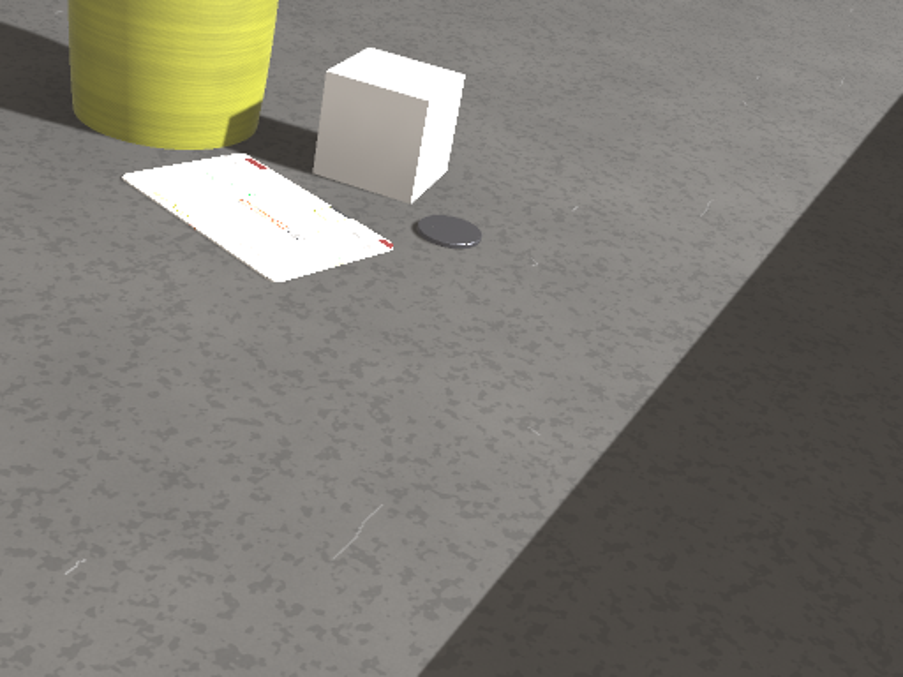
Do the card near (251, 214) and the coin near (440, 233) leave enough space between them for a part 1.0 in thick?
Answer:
No.
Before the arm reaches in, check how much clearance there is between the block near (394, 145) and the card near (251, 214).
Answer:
About 0.6 in.
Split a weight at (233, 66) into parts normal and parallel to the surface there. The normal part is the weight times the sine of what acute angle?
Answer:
About 3°.
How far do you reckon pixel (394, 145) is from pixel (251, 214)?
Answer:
About 2.4 in.
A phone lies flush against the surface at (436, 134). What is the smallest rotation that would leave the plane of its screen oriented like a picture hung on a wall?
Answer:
About 0°.
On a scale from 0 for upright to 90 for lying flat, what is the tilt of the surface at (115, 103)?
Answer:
About 4°.
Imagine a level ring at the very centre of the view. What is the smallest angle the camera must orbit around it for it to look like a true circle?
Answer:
About 60°.
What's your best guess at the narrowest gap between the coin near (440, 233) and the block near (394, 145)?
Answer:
About 0.5 in.
